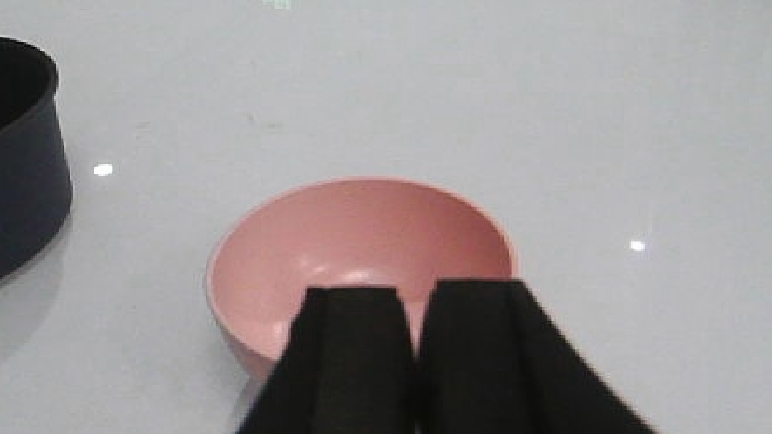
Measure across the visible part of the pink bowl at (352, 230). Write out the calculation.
Physical span ≈ 13.8 cm
Edge pixels: (208, 300), (499, 228)
Span in the image = √((499 − 208)² + (300 − 228)²) = 300 px
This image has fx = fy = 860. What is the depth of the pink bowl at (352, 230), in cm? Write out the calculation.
Depth = focal length × physical span / span in the image = 860 × 13.8 / 300 = 39.6 cm
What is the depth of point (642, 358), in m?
0.404
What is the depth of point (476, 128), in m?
0.599
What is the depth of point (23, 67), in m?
0.511
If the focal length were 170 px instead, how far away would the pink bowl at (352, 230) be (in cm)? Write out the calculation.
Depth = focal length × physical span / span in the image = 170 × 13.8 / 300 = 7.8 cm
